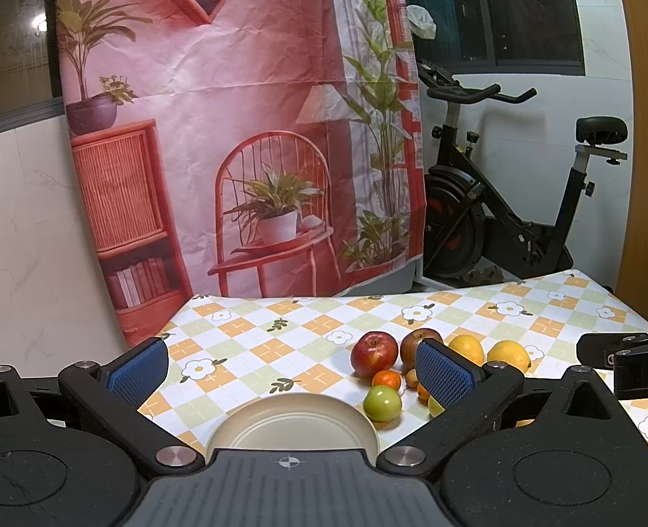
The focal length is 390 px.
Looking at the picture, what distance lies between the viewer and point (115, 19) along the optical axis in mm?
695

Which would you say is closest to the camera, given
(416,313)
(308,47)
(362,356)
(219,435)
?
(219,435)

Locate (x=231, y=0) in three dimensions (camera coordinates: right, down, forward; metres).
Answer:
(-0.239, -0.717, 0.863)

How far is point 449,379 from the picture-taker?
0.110 meters

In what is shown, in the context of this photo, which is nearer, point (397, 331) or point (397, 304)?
point (397, 331)

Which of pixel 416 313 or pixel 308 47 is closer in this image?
pixel 416 313

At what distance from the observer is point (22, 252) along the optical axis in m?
0.917

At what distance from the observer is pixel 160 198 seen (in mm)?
902

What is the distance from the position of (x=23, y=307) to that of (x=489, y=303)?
4.206 ft

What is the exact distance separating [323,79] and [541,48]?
3.508 ft

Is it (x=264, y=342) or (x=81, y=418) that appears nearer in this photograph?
(x=81, y=418)

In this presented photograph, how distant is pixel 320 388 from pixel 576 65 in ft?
5.302

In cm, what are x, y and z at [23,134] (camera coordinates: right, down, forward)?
(-87.4, -37.5, 84.0)

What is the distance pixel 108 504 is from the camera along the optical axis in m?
0.043

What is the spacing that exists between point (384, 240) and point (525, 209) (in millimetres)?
707

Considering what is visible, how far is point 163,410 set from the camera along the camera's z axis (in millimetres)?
491

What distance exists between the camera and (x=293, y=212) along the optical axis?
1184 millimetres

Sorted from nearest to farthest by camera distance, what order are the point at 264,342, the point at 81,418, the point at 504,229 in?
the point at 81,418 < the point at 264,342 < the point at 504,229

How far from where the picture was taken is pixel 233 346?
0.641 metres

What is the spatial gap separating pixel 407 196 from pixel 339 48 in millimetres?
633

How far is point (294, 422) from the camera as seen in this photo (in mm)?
463

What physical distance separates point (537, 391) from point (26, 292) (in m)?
1.301

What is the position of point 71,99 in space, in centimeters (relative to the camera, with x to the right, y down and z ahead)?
(-56.9, -37.4, 69.1)
